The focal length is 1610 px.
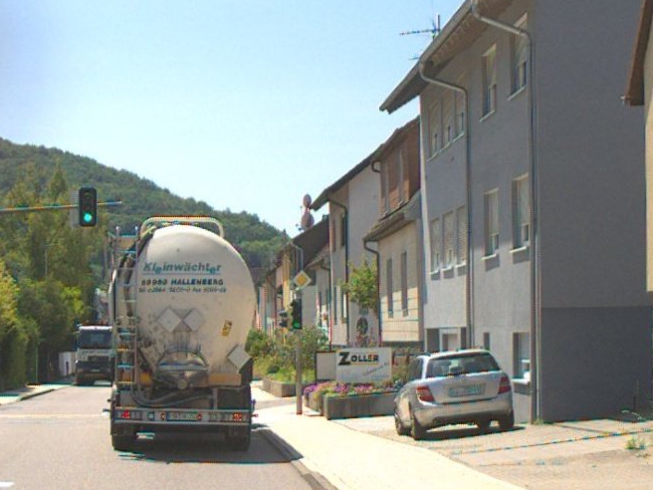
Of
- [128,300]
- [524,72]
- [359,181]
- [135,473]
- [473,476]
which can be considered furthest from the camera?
[359,181]

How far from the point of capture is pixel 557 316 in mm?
28334

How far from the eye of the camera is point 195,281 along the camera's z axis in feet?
87.0

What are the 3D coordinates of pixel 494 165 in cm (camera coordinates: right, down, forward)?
(335, -150, 3272)

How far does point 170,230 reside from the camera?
88.4 ft

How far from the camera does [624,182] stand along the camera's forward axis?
2850 centimetres

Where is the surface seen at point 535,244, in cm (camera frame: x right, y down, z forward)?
(366, 1, 2858)

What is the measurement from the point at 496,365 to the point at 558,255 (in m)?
2.29

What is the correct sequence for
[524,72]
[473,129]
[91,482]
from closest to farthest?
[91,482], [524,72], [473,129]

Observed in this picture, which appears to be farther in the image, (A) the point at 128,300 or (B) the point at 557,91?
(B) the point at 557,91

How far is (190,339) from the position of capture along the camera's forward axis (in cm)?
2645

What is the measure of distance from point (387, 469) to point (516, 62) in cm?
1187

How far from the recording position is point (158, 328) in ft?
87.1

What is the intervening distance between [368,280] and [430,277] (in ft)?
40.3

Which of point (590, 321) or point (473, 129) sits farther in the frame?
point (473, 129)

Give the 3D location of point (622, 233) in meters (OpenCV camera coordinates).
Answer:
(5.17, -0.18, 28.48)

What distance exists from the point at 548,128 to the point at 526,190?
80.4 inches

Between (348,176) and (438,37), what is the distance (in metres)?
29.1

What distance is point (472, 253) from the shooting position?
116ft

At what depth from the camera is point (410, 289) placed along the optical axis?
44.5m

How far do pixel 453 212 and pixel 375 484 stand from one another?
1899 centimetres

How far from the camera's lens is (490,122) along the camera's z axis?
1305 inches

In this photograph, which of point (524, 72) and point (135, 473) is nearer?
point (135, 473)
